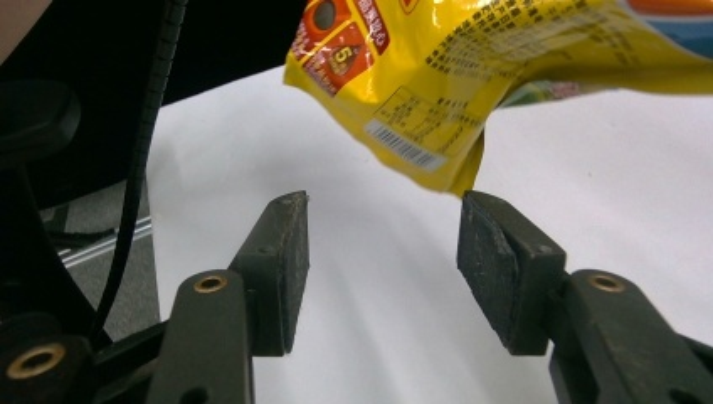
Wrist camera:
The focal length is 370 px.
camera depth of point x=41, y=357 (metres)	0.054
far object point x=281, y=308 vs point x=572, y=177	point x=572, y=177
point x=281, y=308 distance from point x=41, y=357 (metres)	0.038
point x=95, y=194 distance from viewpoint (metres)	1.281
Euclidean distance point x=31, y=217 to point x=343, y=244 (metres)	0.251
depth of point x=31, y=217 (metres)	0.283
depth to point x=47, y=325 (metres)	0.257
